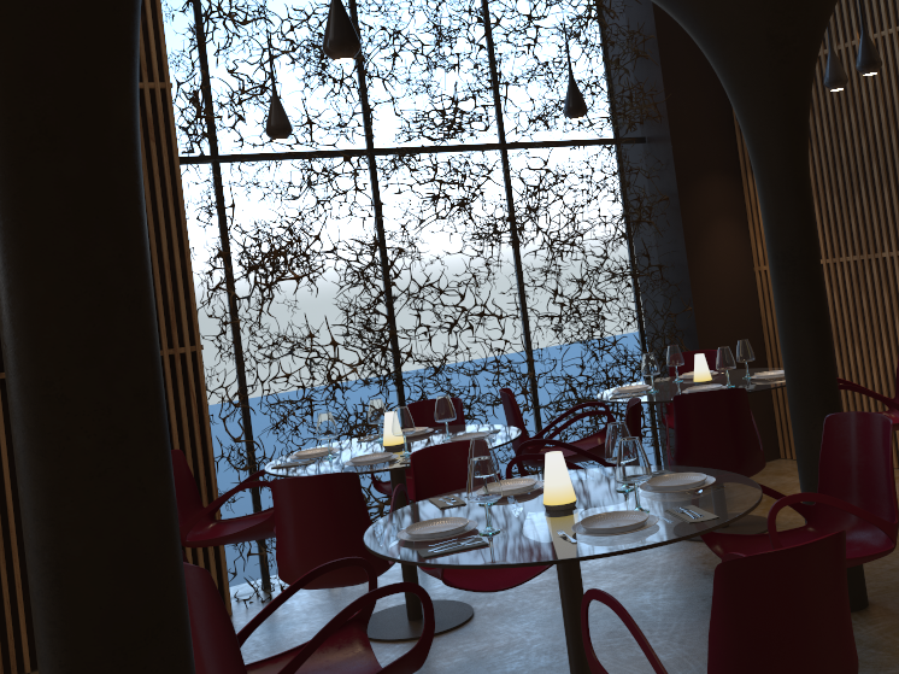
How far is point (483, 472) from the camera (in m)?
4.741
